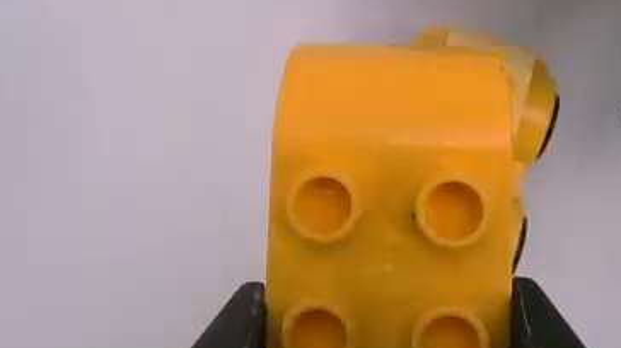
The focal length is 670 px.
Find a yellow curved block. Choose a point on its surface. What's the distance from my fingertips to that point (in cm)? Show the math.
Where the fingertips would meet: pixel (372, 321), depth ≈ 9.5 cm
Yellow curved block: pixel (394, 166), depth ≈ 8.8 cm
Ahead = object depth - fingertip depth = 8.8 - 9.5 = -0.7 cm
Right of the fingertips ≈ 0.3 cm
Down from the fingertips ≈ -2.3 cm
Total distance = sqrt(ahead^2 + right^2 + down^2) = sqrt((-0.7)^2 + 0.3^2 + (-2.3)^2) = 2.4 cm
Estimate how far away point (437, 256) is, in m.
0.086
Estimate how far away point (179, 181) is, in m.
0.254
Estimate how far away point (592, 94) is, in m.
0.269
